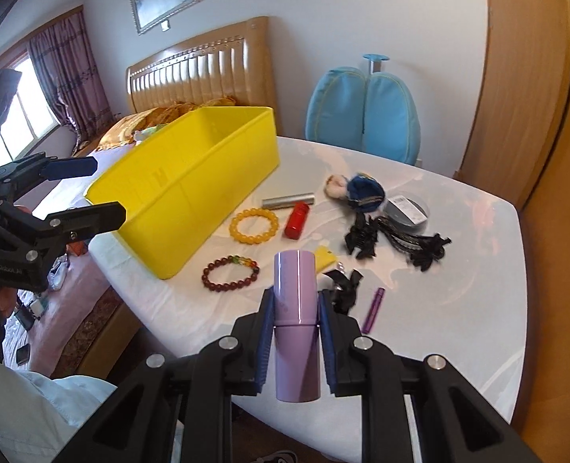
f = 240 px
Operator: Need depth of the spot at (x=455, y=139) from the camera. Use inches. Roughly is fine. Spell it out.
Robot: Thirty-five inches.
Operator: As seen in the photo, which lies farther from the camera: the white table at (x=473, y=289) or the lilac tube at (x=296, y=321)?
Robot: The white table.
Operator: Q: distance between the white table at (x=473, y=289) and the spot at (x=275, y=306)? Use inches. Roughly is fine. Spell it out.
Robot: Twelve inches.
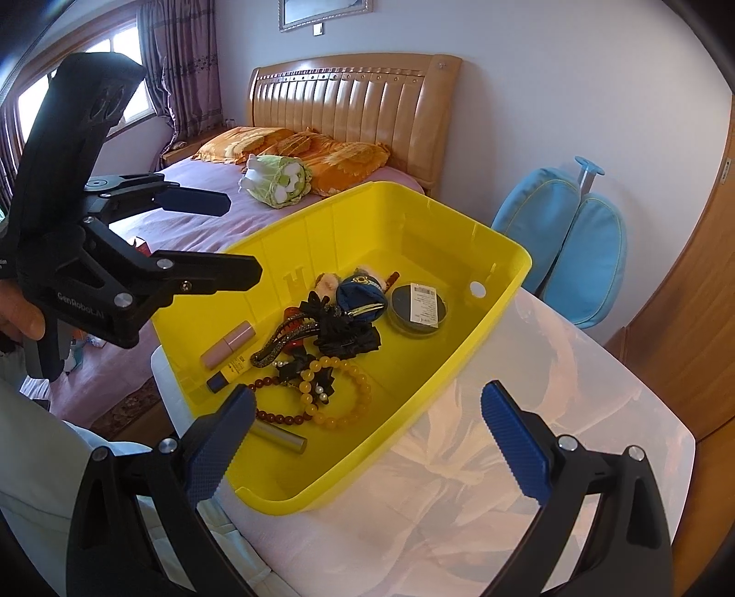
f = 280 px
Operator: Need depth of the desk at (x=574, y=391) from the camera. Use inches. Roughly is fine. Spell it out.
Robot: Eleven inches.
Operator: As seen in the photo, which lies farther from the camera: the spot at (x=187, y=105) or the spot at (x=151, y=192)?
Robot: The spot at (x=187, y=105).
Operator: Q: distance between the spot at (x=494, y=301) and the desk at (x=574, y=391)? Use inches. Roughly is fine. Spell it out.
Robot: Six inches.
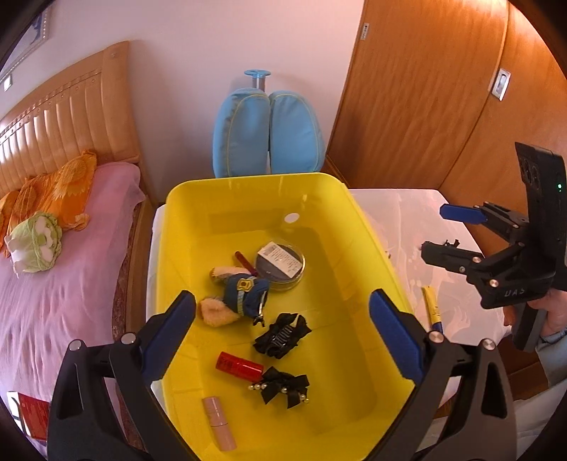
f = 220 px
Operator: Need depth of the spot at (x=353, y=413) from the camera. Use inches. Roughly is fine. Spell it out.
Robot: Eight inches.
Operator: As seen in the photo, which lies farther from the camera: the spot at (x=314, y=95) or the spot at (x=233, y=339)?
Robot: The spot at (x=314, y=95).
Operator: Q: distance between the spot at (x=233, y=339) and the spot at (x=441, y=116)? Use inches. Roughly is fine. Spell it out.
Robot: Thirty-one inches.
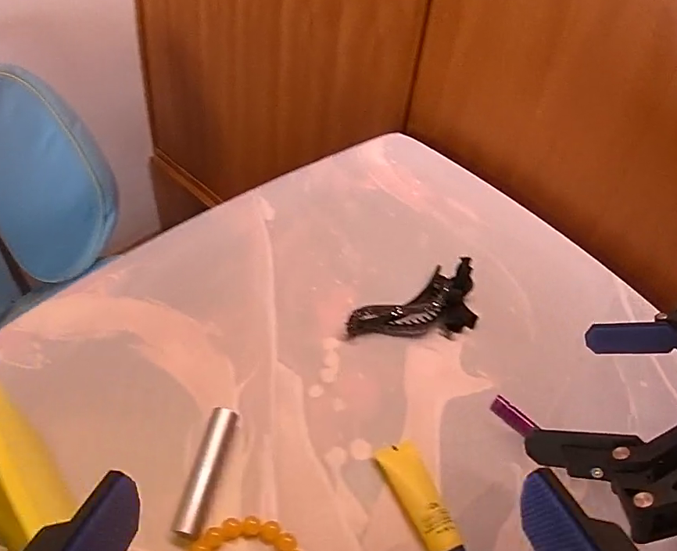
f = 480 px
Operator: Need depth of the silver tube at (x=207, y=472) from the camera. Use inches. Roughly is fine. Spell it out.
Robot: Ten inches.
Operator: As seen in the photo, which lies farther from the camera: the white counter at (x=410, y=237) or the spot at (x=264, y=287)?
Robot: The white counter at (x=410, y=237).
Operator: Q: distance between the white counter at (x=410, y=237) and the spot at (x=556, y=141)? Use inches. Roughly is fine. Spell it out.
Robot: Eight inches.
